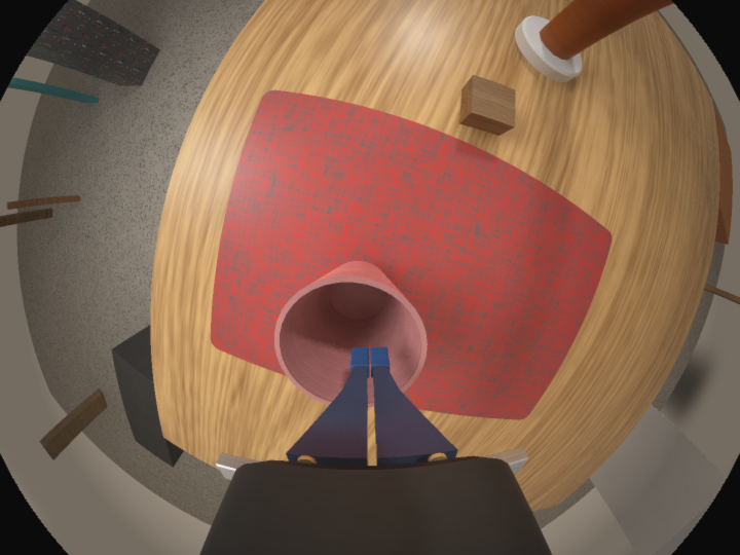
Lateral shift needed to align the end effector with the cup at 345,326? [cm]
left: 2.0 centimetres

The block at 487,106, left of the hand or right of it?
right

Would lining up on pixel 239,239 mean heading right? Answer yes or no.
no

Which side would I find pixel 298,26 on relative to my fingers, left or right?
left

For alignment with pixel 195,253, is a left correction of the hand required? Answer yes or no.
yes

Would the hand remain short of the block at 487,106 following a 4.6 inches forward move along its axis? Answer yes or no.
no

